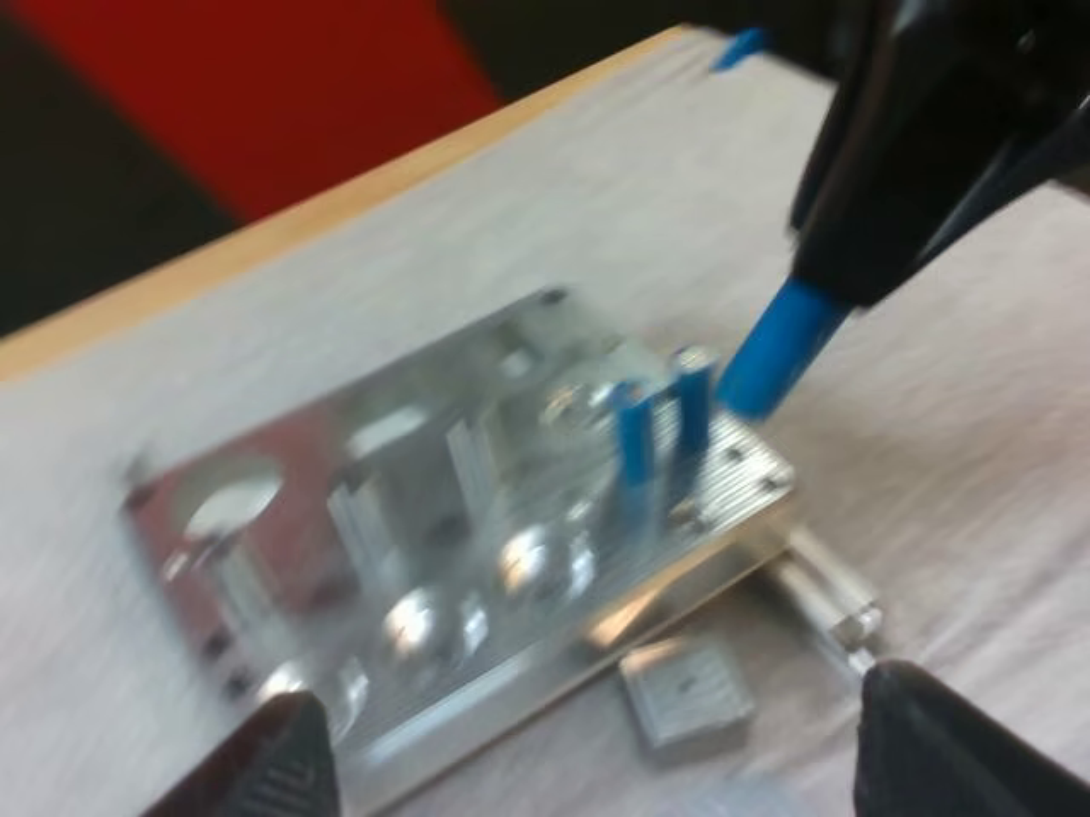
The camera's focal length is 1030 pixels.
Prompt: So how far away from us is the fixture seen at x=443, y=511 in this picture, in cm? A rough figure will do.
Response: 44 centimetres

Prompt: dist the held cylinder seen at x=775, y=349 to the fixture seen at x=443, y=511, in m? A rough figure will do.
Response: 0.22 metres

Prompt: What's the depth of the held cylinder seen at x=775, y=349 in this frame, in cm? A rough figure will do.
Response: 25 centimetres

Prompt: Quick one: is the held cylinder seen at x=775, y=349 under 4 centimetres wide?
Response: Yes

